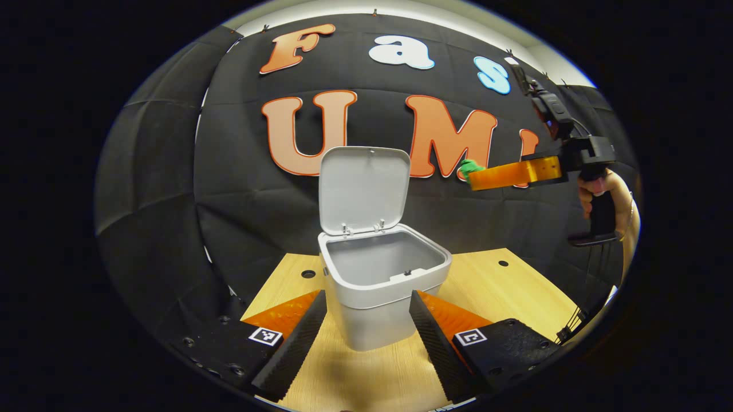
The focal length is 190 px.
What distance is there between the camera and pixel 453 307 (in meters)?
0.106

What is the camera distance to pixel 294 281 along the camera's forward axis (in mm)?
603

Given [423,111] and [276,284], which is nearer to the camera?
[423,111]

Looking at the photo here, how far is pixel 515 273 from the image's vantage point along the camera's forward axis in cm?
59.2

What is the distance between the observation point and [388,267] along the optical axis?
1.678 ft

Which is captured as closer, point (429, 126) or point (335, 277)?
point (335, 277)

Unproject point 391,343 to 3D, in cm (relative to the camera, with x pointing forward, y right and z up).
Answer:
(35.6, 6.6, -38.2)

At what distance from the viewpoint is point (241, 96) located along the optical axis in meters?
0.420

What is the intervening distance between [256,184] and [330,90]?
0.451m

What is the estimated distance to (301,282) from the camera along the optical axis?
23.85 inches

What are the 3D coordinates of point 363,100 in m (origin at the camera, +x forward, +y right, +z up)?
(0.475, -0.006, 0.399)

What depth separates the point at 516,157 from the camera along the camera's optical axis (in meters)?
0.565

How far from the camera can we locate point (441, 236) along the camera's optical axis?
0.733m

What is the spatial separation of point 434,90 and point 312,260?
90.7cm

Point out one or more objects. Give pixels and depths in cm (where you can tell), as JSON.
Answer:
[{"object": "grey garbage bin", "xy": [378, 309], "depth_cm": 25.1}, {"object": "wooden table", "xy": [515, 285]}, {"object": "paper", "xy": [468, 168]}]

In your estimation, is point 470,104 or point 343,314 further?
point 470,104

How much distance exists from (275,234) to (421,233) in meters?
0.609

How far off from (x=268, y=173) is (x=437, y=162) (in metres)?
0.590
